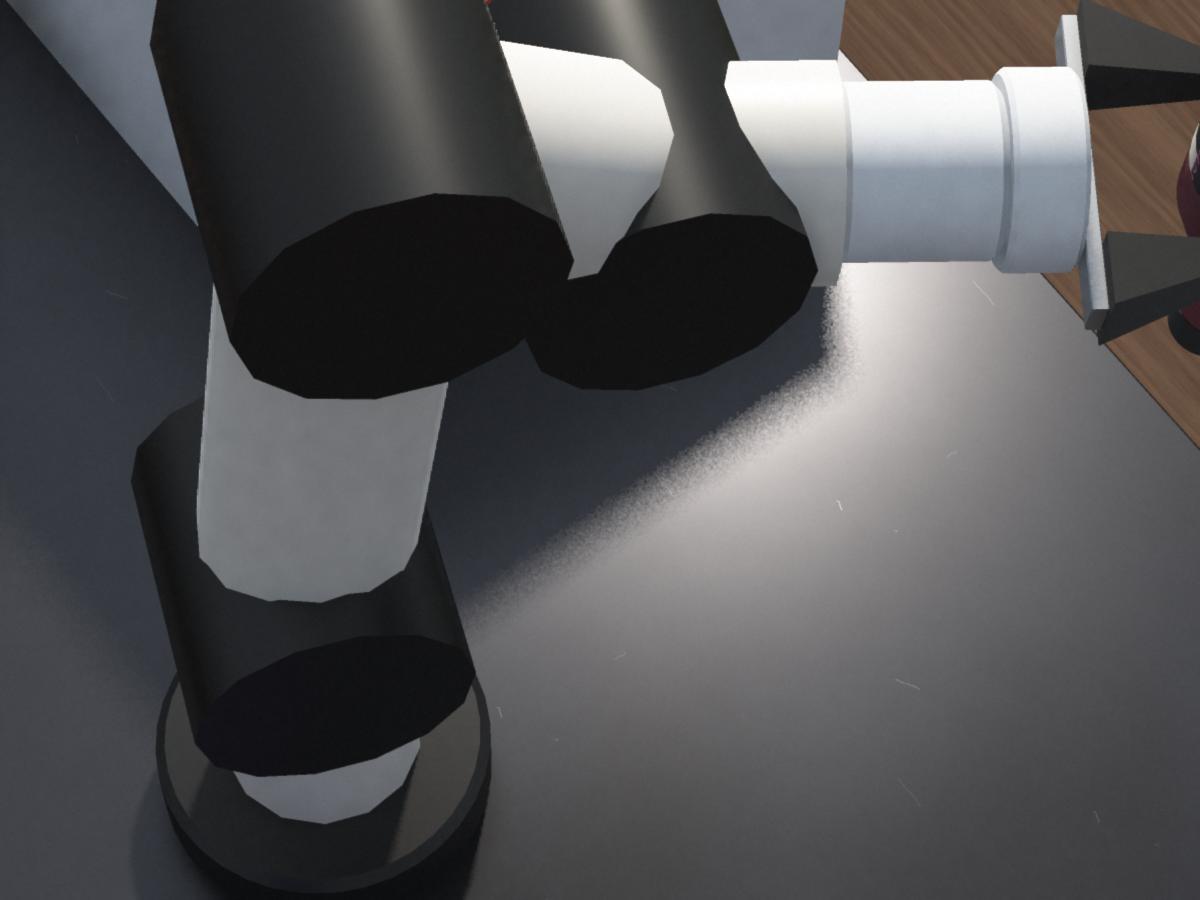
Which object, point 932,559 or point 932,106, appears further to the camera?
point 932,559

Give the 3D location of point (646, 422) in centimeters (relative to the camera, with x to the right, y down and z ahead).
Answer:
(2.0, -1.2, 136.5)

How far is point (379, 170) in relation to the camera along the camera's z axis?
0.867m

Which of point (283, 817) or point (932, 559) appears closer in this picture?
point (283, 817)

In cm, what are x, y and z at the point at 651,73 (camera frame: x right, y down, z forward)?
(1.7, -12.3, 103.8)

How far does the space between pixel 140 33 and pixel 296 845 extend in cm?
34.7

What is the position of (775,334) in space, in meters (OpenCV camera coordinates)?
(0.076, -0.050, 1.389)

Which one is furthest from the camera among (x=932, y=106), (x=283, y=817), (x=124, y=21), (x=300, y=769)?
(x=124, y=21)

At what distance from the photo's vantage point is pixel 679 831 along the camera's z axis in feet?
4.165

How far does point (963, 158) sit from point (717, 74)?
0.281ft

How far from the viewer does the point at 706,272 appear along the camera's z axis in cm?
104.0

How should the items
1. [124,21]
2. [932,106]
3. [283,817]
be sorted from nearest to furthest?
[932,106], [283,817], [124,21]

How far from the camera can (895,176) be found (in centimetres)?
105.1

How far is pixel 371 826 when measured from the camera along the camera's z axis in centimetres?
123.1

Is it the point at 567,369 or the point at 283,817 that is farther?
the point at 283,817

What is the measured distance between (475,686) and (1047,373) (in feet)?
0.978

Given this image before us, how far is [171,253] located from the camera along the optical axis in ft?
4.611

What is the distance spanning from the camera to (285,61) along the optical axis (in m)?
0.888

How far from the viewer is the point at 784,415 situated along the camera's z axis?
4.488ft

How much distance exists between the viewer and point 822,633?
1315 millimetres

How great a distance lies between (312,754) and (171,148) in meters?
0.350

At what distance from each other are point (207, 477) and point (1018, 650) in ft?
1.327

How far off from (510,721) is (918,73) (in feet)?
4.017
